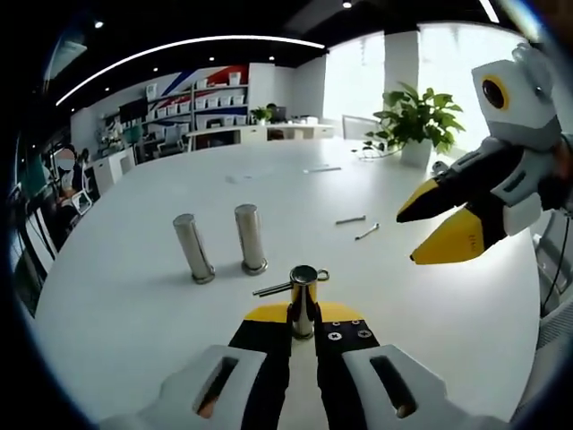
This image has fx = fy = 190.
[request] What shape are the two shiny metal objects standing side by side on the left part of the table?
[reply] They are cylindrical, with a wider rim at the base.
[request] Depth estimate for the spot at pixel [146, 137], please. Answer in feet.
[reply] 10.7 feet
[request] camera to the spot at pixel [337, 313] distance pls
Answer in feet.
[reply] 0.3 feet
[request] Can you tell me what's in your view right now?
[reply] A gripper with yellow-tipped fingers holds a metal pin over a white table with more metal pins and small metal pieces on it, while another yellow-tipped gripper is at the right and shelves stand in the background of a bright room.
[request] how far is it the potted plant seen at [419, 126] to the spot at pixel [337, 313]
Answer in feet.
[reply] 2.4 feet
[request] the potted plant seen at [419, 126] vs the spot at pixel [367, 332], which is further away
[reply] the potted plant seen at [419, 126]
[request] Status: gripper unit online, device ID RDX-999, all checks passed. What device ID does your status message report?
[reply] RDX-999
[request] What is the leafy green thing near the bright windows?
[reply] It is a potted plant.
